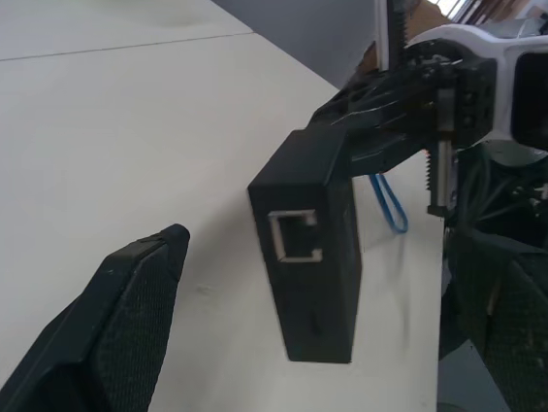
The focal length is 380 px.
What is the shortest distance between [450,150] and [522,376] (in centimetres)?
10.9

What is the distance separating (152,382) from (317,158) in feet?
0.21

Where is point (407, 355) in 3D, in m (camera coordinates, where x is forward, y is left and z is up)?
(0.254, -0.091, -0.101)

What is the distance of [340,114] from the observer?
0.14 metres

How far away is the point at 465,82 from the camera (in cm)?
14.7

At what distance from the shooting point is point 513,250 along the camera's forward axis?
7.5 centimetres

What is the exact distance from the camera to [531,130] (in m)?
0.15

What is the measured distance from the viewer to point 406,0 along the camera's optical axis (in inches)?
6.43

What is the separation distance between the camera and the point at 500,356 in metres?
0.07

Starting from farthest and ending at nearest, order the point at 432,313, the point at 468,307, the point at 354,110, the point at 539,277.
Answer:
the point at 432,313 → the point at 354,110 → the point at 468,307 → the point at 539,277

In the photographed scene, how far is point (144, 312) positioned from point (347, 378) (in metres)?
0.18

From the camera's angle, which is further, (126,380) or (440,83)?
(440,83)

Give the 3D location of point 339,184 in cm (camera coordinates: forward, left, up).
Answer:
(9.7, -1.7, 0.6)

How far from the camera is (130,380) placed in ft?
0.23

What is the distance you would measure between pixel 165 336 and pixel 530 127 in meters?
0.15

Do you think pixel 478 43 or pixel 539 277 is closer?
pixel 539 277

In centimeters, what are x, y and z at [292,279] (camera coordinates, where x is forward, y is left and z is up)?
(9.2, -0.4, -1.8)

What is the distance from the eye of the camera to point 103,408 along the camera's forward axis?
0.200 ft

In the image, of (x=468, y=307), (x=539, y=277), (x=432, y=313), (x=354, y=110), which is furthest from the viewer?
(x=432, y=313)

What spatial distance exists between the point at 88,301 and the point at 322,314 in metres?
0.05

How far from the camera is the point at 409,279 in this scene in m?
0.32

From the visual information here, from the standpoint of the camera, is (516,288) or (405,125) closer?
(516,288)

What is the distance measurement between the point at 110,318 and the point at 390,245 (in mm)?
303
